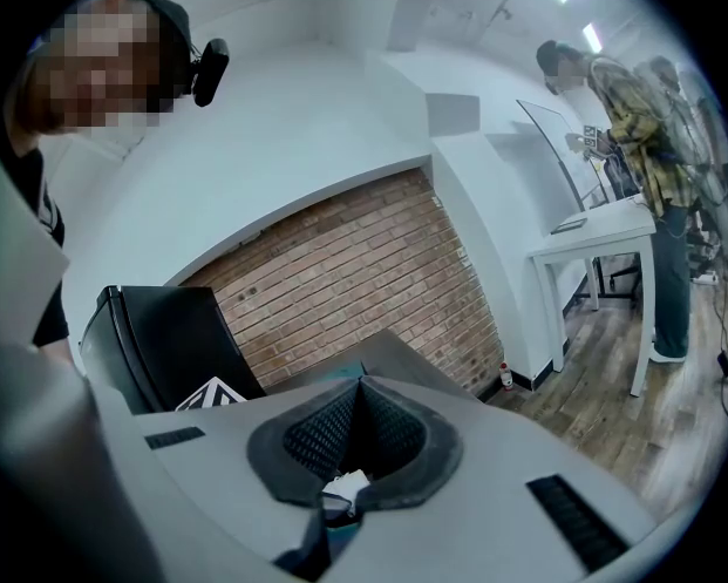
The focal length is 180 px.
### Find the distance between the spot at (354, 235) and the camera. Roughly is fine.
Approximately 82 centimetres

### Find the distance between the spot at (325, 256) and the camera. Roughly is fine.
Approximately 80 centimetres

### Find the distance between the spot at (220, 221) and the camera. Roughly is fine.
Approximately 62 centimetres

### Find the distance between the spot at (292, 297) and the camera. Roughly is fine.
Approximately 78 centimetres

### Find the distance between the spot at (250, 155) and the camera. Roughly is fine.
Approximately 63 centimetres

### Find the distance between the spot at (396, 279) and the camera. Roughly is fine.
Approximately 84 centimetres

